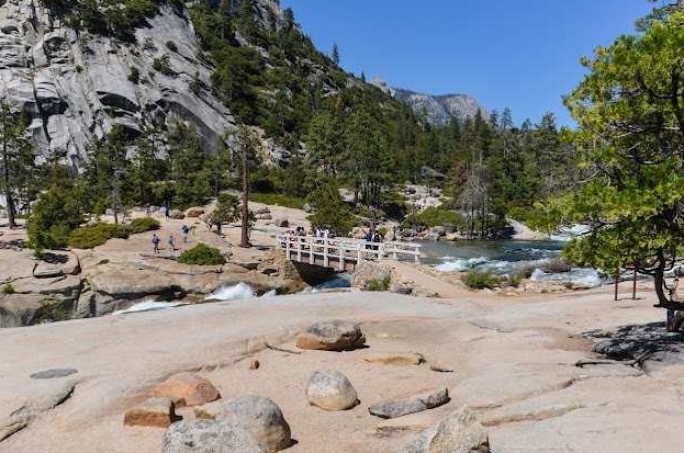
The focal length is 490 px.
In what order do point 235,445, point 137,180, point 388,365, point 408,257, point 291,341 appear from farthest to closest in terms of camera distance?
1. point 137,180
2. point 408,257
3. point 291,341
4. point 388,365
5. point 235,445

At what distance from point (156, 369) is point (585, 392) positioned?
26.5 ft

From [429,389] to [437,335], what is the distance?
17.6 feet

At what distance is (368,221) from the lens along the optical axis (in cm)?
6702

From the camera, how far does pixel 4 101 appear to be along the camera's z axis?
76159 mm

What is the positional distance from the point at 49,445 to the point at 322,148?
246ft

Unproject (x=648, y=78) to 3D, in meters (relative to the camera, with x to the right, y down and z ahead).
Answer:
(5.28, -2.54, 8.52)

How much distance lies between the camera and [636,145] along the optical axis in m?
9.24

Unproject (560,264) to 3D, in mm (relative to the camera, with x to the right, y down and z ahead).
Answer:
(15399, 2730, 34269)

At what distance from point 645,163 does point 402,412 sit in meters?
6.45

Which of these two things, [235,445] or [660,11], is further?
[660,11]

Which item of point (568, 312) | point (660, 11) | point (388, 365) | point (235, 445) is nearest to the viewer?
point (235, 445)

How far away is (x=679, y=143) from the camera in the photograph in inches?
376

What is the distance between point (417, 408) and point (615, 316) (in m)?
9.41

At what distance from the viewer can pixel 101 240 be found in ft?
120

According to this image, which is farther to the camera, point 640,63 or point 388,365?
point 388,365

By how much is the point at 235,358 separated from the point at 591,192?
8.17 m

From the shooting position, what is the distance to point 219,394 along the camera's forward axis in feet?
28.9

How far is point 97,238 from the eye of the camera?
120ft

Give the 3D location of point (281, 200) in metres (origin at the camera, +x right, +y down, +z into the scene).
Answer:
(-8.48, -3.64, 69.21)

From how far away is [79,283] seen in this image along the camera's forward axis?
93.2ft

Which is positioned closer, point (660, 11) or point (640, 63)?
point (640, 63)

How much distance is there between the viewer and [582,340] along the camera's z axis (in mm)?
11726
